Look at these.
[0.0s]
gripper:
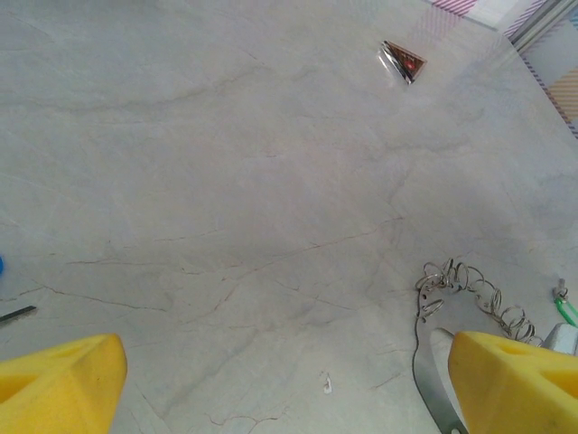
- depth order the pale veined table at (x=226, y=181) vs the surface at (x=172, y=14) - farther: the surface at (x=172, y=14)
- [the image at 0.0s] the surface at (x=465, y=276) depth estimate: 31.0 cm
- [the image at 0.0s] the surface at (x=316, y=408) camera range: 20.2 cm
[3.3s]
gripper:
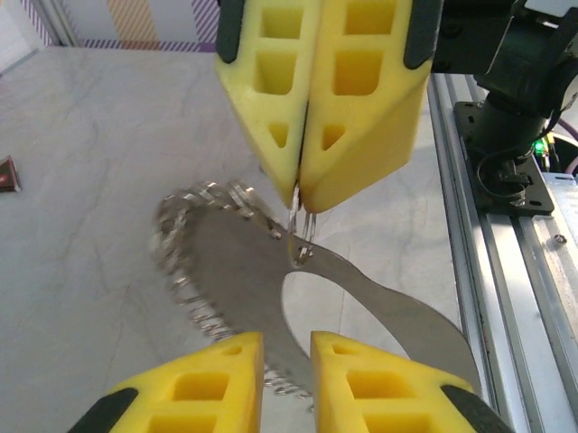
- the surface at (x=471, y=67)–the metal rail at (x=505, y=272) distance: 23.9 cm
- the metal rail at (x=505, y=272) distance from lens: 30.5 cm
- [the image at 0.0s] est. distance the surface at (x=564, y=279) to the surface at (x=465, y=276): 14.9 cm
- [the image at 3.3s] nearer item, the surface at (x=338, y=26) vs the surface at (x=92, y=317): the surface at (x=338, y=26)
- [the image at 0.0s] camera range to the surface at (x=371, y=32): 45.9 cm
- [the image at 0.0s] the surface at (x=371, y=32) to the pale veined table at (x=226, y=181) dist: 33.8 cm
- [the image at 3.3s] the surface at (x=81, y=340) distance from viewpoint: 27.8 cm
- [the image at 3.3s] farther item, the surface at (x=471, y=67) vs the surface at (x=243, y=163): the surface at (x=243, y=163)
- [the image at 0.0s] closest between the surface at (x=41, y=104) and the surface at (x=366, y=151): the surface at (x=41, y=104)
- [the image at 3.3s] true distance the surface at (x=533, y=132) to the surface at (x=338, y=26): 36.5 cm
